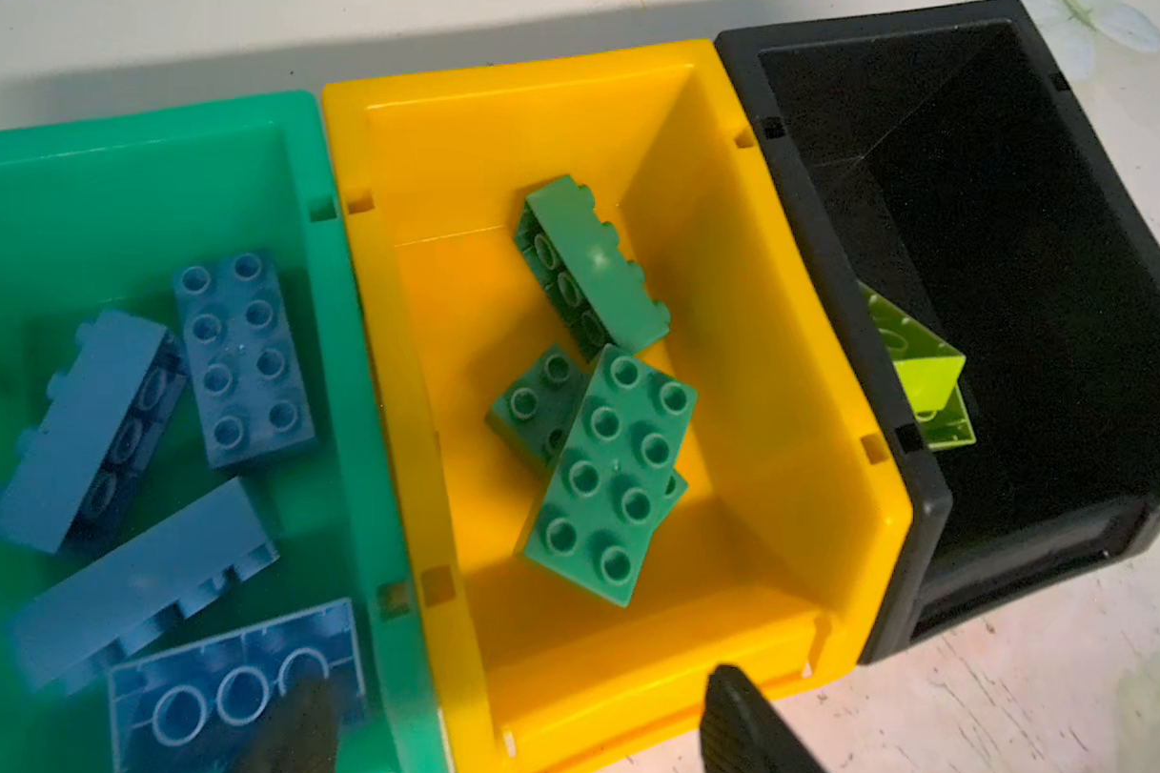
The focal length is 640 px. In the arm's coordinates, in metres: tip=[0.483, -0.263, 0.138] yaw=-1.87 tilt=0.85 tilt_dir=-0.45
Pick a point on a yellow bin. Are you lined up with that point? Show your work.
Yellow bin: at (568, 677)
Spot straight below the gripper: (475, 668)
Gap right in the picture ≈ 0.031 m
Gap up in the picture ≈ -0.007 m
Picture right, in the arm's axes = (cos(yaw), sin(yaw)) = (cos(-1.87), sin(-1.87)) = (-0.295, -0.956)
Picture up, in the arm's axes = (-sin(yaw), cos(yaw)) = (0.956, -0.295)
Move = gap right × picture right + gap up × picture up = 0.031 × (-0.295, -0.956) + (-0.007) × (0.956, -0.295) = (-0.016, -0.028) m
Goal = tip + move = (0.483, -0.263) + (-0.016, -0.028) = (0.467, -0.291) m
Distance to move = √((-0.016)² + (-0.028)²) = 0.032 m
Lined up (within 0.02 m)? 0.032 ≥ 0.02, so no
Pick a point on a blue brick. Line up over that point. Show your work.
Blue brick: at (85, 455)
Spot straight below the gripper: (475, 668)
Gap right in the picture ≈ -0.103 m
Gap up in the picture ≈ 0.049 m
Picture right, in the arm's axes = (cos(yaw), sin(yaw)) = (cos(-1.87), sin(-1.87)) = (-0.295, -0.956)
Picture up, in the arm's axes = (-sin(yaw), cos(yaw)) = (0.956, -0.295)
Move = gap right × picture right + gap up × picture up = -0.103 × (-0.295, -0.956) + 0.049 × (0.956, -0.295) = (0.077, 0.084) m
Goal = tip + move = (0.483, -0.263) + (0.077, 0.084) = (0.560, -0.179) m
Distance to move = √(0.077² + 0.084²) = 0.114 m
Lined up already (within 0.02 m)? 0.114 ≥ 0.02, so no
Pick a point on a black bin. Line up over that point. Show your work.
Black bin: at (949, 189)
Spot straight below the gripper: (475, 668)
Gap right in the picture ≈ 0.191 m
Gap up in the picture ≈ 0.151 m
Picture right, in the arm's axes = (cos(yaw), sin(yaw)) = (cos(-1.87), sin(-1.87)) = (-0.295, -0.956)
Picture up, in the arm's axes = (-sin(yaw), cos(yaw)) = (0.956, -0.295)
Move = gap right × picture right + gap up × picture up = 0.191 × (-0.295, -0.956) + 0.151 × (0.956, -0.295) = (0.088, -0.227) m
Goal = tip + move = (0.483, -0.263) + (0.088, -0.227) = (0.571, -0.490) m
Distance to move = √(0.088² + (-0.227)²) = 0.243 m
Lined up already (within 0.02 m)? 0.243 ≥ 0.02, so no
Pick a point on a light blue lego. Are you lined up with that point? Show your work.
Light blue lego: at (231, 308)
Spot straight below the gripper: (475, 668)
Gap right in the picture ≈ -0.074 m
Gap up in the picture ≈ 0.095 m
Picture right, in the arm's axes = (cos(yaw), sin(yaw)) = (cos(-1.87), sin(-1.87)) = (-0.295, -0.956)
Picture up, in the arm's axes = (-sin(yaw), cos(yaw)) = (0.956, -0.295)
Move = gap right × picture right + gap up × picture up = -0.074 × (-0.295, -0.956) + 0.095 × (0.956, -0.295) = (0.113, 0.043) m
Goal = tip + move = (0.483, -0.263) + (0.113, 0.043) = (0.596, -0.220) m
Distance to move = √(0.113² + 0.043²) = 0.121 m
Lined up (within 0.02 m)? 0.121 ≥ 0.02, so no
